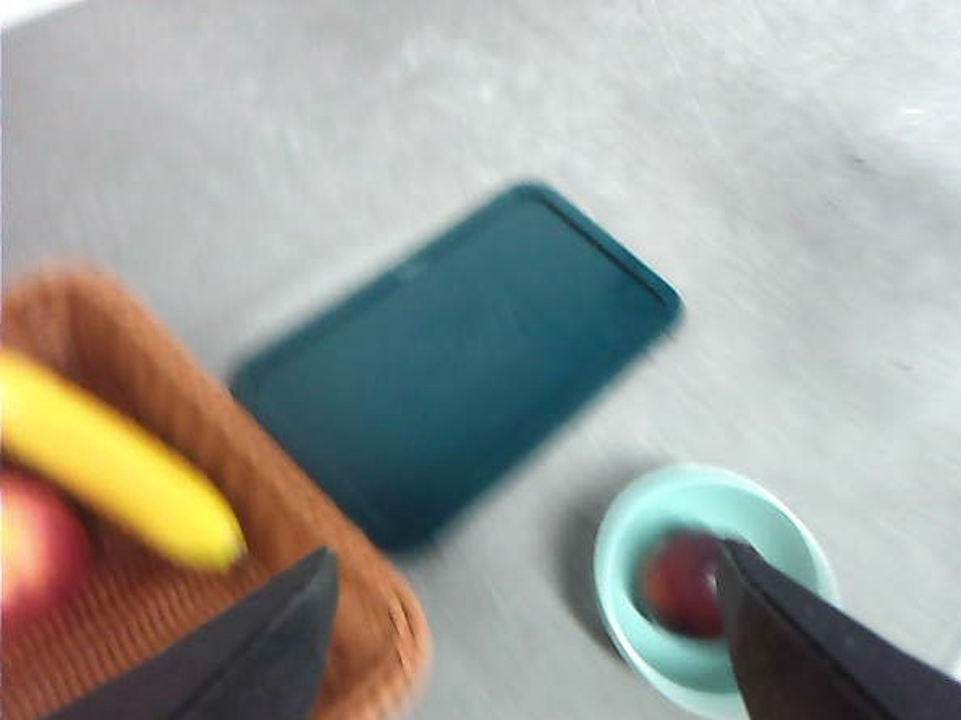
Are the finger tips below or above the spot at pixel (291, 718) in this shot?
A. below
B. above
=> B. above
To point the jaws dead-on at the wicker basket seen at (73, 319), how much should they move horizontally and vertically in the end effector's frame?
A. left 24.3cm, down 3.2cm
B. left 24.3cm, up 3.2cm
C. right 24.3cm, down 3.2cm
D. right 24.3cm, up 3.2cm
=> A. left 24.3cm, down 3.2cm
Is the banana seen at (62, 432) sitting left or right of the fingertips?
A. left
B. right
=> A. left
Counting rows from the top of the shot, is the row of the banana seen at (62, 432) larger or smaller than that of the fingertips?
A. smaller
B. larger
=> A. smaller
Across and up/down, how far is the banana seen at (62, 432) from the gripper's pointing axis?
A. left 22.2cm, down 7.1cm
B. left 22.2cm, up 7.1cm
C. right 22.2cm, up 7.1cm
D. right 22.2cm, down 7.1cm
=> A. left 22.2cm, down 7.1cm
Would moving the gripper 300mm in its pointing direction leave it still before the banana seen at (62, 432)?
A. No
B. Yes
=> A. No
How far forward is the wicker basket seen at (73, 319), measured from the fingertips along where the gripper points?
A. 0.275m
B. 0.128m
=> A. 0.275m
